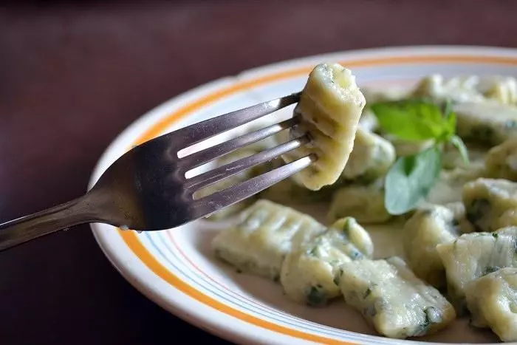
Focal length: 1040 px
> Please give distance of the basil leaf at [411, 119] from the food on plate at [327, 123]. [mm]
67 millimetres
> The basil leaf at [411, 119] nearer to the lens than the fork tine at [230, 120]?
no
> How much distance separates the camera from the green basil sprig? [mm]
325 millimetres
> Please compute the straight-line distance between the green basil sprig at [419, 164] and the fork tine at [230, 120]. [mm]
73 millimetres
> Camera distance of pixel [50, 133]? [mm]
423 millimetres
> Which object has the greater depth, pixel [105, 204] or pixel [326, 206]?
pixel [326, 206]
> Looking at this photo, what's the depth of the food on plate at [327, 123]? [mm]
284 millimetres
